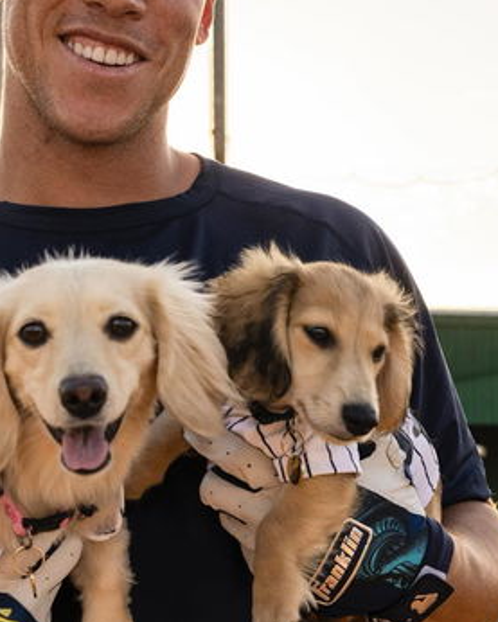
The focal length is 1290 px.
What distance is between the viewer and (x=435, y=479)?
114 inches

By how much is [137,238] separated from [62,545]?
2.29 ft

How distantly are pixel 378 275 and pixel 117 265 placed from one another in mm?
665

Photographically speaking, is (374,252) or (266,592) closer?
(266,592)

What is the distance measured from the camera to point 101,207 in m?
2.86

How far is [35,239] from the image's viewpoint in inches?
110

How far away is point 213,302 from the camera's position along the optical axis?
278 centimetres

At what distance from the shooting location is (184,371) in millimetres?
2602

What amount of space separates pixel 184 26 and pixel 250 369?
77 cm

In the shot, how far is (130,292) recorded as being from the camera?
2.59m

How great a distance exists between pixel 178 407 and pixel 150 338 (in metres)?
0.15

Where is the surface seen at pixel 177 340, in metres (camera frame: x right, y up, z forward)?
(-0.14, -0.06, 2.60)

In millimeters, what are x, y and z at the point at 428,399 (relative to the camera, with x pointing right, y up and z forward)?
(420, -209, 3061)

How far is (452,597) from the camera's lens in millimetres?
2650

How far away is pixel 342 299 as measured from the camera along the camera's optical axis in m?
2.86

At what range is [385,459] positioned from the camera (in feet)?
9.50

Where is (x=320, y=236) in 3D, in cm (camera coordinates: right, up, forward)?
(16, 17, 297)

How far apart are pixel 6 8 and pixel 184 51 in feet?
1.43

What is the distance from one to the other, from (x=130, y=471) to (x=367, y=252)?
80 cm

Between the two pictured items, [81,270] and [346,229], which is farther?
[346,229]

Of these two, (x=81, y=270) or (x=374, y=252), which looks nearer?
(x=81, y=270)
